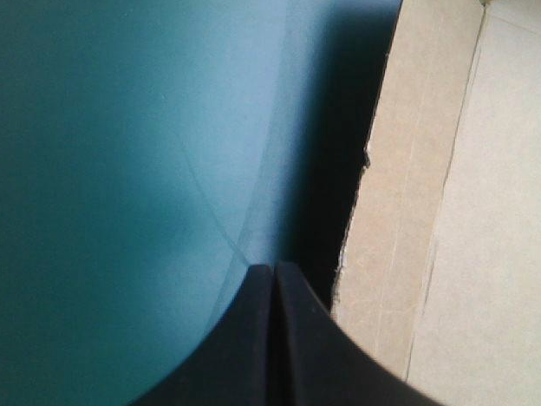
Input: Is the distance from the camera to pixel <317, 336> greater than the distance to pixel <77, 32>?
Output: no
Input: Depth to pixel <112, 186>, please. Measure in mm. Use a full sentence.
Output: From the viewpoint of this photo, pixel <112, 186> is 218 mm away.
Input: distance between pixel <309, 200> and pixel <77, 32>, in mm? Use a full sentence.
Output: The distance from pixel <309, 200> to pixel <77, 32> is 148 mm.
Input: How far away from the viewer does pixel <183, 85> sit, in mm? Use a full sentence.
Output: The scene depth at pixel <183, 85> is 223 mm.
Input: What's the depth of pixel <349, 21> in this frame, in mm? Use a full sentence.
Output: The scene depth at pixel <349, 21> is 245 mm.
